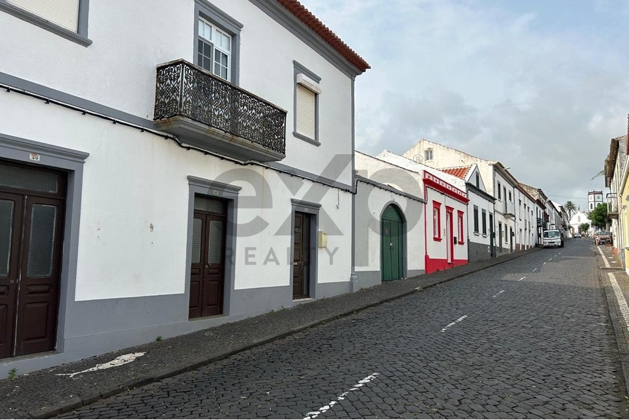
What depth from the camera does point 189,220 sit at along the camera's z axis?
322 inches

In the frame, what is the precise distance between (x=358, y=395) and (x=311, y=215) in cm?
748

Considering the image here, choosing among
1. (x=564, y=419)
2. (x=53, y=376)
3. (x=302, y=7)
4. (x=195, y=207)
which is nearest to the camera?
(x=564, y=419)

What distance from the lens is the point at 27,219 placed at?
236 inches

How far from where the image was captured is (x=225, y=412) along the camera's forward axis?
4.47 m

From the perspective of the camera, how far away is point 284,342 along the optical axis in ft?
25.2

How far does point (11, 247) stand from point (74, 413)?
2.46m

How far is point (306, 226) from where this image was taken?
11984 millimetres

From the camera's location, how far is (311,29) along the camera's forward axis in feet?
37.9

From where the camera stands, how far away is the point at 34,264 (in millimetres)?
6102

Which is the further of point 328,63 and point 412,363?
point 328,63

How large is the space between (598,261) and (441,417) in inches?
1026

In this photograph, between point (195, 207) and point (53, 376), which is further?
point (195, 207)

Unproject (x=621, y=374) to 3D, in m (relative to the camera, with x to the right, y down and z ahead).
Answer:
(3.85, 2.06, 5.71)

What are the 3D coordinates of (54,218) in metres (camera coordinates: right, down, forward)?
(-3.62, 0.11, 6.33)

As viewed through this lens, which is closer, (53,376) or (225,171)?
(53,376)

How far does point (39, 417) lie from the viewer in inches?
175

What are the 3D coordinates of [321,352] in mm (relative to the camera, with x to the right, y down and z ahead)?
(99, 2133, 6797)

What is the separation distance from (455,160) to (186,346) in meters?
26.7

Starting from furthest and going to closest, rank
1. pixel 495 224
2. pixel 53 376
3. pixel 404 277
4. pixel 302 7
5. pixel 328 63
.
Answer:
pixel 495 224 → pixel 404 277 → pixel 328 63 → pixel 302 7 → pixel 53 376

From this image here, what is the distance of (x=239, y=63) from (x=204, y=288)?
4.61 m

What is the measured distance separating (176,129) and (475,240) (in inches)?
887

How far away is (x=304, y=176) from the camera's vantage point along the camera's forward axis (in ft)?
37.3
